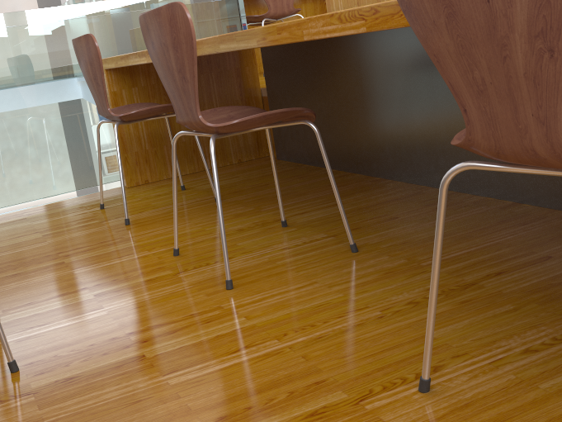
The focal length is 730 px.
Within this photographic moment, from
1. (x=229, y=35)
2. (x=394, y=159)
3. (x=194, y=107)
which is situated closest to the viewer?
(x=194, y=107)

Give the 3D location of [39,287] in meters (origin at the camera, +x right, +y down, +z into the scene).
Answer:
(-0.68, 0.21, 2.02)

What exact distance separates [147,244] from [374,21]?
1239 millimetres

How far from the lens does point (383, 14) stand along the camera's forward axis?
131cm

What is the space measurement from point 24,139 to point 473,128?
262 centimetres

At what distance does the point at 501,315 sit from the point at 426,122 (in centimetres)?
117

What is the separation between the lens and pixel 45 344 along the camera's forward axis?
1591 mm

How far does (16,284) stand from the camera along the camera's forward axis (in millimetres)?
2087

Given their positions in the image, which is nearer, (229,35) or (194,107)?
(194,107)

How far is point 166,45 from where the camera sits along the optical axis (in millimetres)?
1792

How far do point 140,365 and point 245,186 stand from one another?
167cm

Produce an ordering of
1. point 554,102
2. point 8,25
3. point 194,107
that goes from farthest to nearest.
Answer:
point 8,25, point 194,107, point 554,102

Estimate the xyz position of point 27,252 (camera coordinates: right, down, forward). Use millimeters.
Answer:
(-861, 141, 2451)

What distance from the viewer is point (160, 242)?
91.5 inches

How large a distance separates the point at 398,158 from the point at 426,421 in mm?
1665

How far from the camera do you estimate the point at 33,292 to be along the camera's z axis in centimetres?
198

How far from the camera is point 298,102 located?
10.6ft

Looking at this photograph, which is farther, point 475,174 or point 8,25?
point 8,25

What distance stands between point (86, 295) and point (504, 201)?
4.07 ft

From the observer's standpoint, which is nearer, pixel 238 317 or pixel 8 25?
pixel 238 317

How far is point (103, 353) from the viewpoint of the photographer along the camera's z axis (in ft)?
4.92

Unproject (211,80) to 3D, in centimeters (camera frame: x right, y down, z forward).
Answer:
(-34, -63, 351)

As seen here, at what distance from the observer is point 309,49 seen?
3047mm
